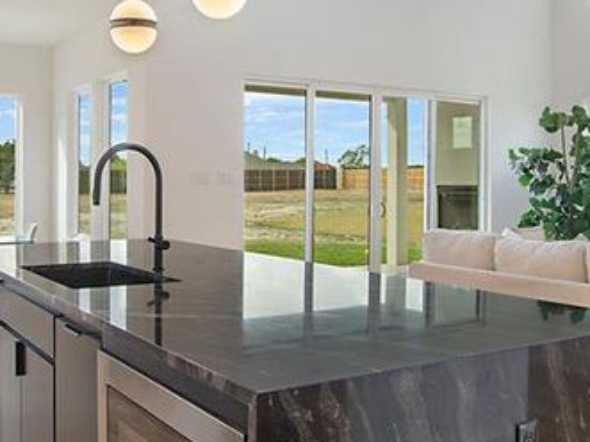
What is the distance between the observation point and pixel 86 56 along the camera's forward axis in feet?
24.6

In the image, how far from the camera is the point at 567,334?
1690 mm

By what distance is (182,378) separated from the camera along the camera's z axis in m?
1.47

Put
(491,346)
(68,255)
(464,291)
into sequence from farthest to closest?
(68,255)
(464,291)
(491,346)

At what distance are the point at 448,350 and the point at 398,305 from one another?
487 millimetres

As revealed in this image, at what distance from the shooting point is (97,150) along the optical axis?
757 cm

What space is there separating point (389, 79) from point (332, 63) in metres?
0.77

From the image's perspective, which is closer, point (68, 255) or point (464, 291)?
point (464, 291)

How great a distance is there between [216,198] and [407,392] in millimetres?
5480

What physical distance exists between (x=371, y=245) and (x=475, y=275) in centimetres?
372

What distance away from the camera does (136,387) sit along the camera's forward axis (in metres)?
1.63

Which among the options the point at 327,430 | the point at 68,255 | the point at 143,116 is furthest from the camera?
the point at 143,116

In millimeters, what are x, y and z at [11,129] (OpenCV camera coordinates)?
(-3290, -1068, 8451)

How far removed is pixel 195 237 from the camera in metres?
6.62

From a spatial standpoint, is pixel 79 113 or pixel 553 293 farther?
pixel 79 113

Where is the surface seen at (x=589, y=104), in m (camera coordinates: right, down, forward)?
(3.32, -1.35, 8.88)

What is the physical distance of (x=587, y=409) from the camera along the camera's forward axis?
172 cm

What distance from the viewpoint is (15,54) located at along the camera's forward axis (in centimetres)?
826

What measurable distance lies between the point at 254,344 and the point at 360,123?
6.49 meters

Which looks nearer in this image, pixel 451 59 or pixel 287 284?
pixel 287 284

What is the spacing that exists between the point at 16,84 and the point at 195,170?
3026mm

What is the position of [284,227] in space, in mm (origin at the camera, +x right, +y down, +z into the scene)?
(-125, 48, 7296)

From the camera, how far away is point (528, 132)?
9.15m
